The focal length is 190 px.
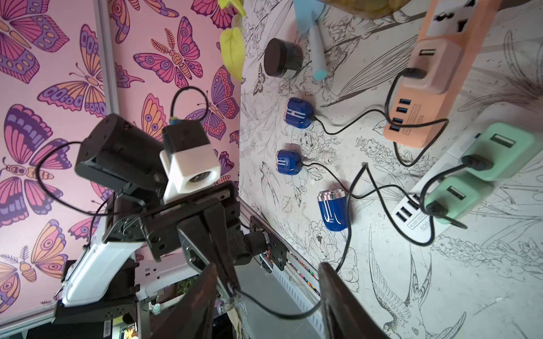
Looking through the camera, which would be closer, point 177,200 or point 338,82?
point 177,200

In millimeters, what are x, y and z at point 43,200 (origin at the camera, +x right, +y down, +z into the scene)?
(-660, 95, 564)

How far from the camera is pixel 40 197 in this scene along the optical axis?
0.559 metres

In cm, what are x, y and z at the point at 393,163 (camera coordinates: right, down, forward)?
(18.5, -0.3, 27.8)

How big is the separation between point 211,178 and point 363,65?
0.970ft

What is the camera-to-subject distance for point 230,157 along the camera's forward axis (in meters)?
0.834

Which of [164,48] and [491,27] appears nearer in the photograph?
[491,27]

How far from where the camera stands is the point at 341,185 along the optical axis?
1.139 ft

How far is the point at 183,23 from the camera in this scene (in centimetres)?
64.2

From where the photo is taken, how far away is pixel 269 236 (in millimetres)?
584

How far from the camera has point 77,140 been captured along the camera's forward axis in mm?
572

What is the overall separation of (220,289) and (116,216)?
7.06 inches

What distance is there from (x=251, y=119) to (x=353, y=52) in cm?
38.3

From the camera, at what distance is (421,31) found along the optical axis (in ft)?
0.703

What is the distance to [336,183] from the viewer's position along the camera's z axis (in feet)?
1.206

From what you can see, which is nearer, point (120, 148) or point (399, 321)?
point (120, 148)

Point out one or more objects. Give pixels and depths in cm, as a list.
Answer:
- white USB hub (411, 211): 23.6 cm

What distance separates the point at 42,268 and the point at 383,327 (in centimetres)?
93.9
